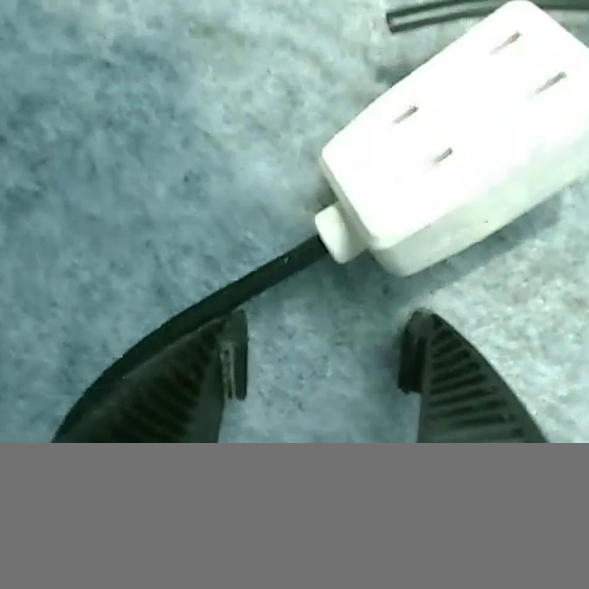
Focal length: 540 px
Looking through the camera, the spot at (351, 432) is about 4.9 inches away.
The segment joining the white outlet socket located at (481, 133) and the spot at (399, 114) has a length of 0.6 inches.
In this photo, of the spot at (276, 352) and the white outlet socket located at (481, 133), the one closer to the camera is the white outlet socket located at (481, 133).
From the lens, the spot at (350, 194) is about 4.0 inches away.
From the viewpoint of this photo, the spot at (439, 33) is 4.6 inches away.
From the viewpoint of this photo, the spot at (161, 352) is 4.1 inches away.
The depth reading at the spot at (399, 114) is 4.0 inches.
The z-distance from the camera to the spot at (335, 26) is 4.6 inches.
